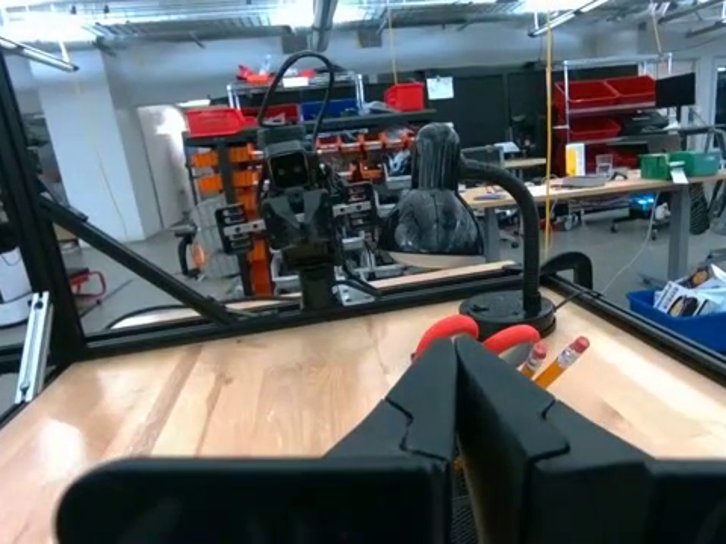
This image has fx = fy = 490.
Prompt: How far away from the viewer does the surface at (507,138) sit? In feet, please.
Response: ~14.5 ft

Prompt: Could you work out the distance between the surface at (159,121) and the surface at (89,115)? In feet, please.
Response: ~2.0 ft

Prompt: Distance of the surface at (465,345) from the lens? In feet, please.
Response: ~0.3 ft

Prompt: Does the camera see the surface at (502,351) from a shorter distance than the surface at (664,324)?
Response: Yes

